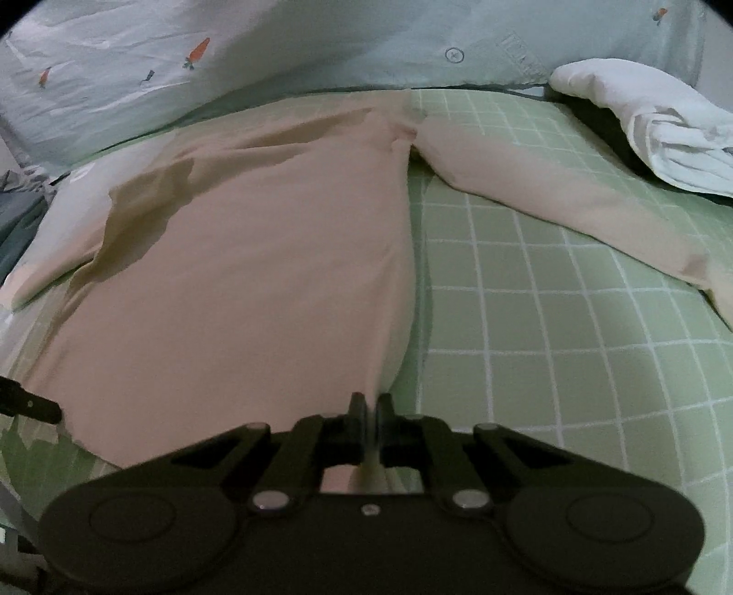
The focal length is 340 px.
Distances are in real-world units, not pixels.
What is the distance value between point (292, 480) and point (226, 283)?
0.186m

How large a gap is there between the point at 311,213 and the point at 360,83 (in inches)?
15.48

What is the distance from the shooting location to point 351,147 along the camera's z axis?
1.047 feet

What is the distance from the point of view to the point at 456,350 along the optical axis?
189mm

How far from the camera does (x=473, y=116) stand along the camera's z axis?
38.7 cm

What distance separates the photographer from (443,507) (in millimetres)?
53

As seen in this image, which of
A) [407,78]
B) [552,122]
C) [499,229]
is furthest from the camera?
[407,78]

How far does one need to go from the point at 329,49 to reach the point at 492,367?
1.769 feet

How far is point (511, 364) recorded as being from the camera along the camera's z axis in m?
0.179

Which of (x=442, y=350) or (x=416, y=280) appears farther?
(x=416, y=280)

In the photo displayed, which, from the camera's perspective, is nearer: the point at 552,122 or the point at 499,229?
the point at 499,229

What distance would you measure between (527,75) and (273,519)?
0.635 meters

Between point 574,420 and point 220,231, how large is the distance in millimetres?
282

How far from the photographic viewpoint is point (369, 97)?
447mm

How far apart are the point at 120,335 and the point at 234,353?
0.109 meters

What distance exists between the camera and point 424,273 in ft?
0.740

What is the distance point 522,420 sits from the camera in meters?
0.159

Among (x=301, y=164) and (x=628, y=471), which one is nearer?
(x=628, y=471)

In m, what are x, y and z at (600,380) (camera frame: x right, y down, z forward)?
(0.131, 0.035, 0.164)

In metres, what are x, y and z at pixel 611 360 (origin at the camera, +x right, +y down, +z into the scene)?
(0.143, 0.025, 0.169)

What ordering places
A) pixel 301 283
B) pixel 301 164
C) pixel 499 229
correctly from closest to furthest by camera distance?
pixel 301 283 < pixel 499 229 < pixel 301 164

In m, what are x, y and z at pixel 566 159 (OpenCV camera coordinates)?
(0.218, -0.180, 0.311)

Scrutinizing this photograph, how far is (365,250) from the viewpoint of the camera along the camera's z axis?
21.9 cm
